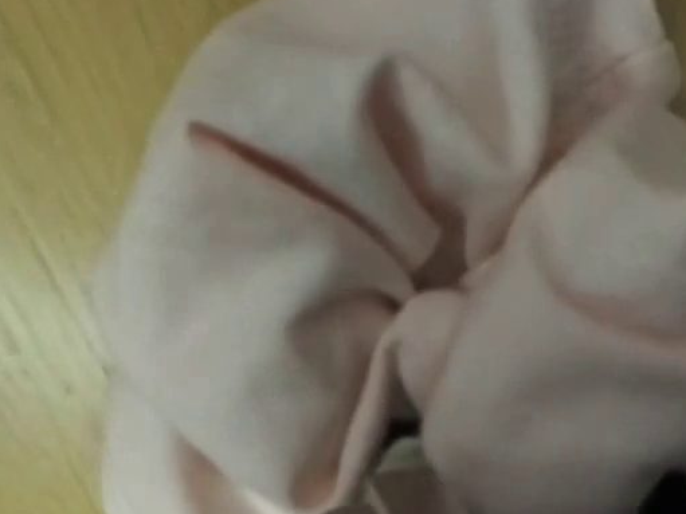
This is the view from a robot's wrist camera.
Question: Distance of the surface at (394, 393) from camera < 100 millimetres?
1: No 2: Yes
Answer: 1

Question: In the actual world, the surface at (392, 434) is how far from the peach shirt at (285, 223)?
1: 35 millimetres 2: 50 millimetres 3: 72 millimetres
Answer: 1

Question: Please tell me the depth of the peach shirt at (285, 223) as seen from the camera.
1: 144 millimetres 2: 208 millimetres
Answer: 1

